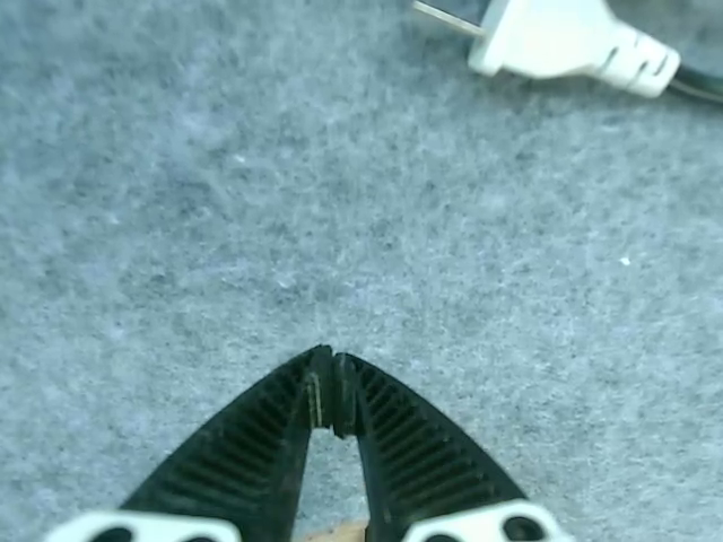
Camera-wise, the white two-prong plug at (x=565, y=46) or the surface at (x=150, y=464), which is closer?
Pretty sure it's the white two-prong plug at (x=565, y=46).
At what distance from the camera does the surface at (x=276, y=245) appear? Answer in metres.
It's about 0.124 m away.
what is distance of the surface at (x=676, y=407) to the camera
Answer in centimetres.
Maybe 14.5 cm.
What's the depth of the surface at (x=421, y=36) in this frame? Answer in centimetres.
I'd say 10.3 cm.
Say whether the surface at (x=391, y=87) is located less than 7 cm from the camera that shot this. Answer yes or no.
no
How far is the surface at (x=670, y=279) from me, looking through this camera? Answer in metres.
0.127 m, roughly.
